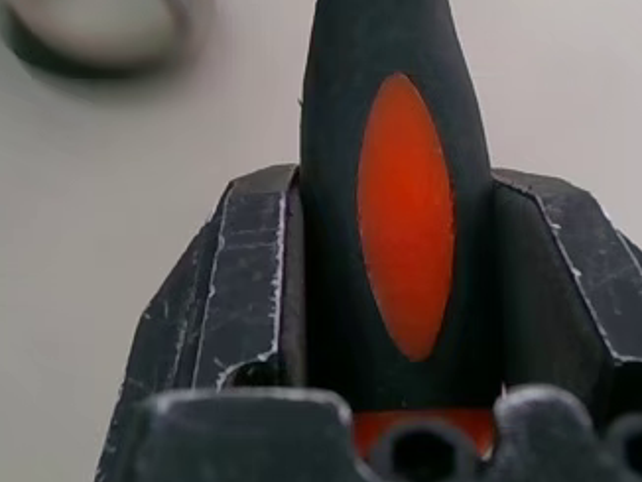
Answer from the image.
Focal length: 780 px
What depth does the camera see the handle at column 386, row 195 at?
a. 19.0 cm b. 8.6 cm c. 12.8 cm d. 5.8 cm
b
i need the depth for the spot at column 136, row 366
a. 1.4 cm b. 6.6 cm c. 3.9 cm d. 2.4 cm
b
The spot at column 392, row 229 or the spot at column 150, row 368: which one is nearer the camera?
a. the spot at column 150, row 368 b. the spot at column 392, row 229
a
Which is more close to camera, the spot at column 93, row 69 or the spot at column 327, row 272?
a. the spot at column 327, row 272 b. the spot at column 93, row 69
a
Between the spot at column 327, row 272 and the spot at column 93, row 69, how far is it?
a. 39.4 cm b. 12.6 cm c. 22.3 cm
b
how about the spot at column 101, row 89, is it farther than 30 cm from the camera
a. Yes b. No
b
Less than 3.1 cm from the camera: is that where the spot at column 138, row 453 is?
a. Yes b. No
b
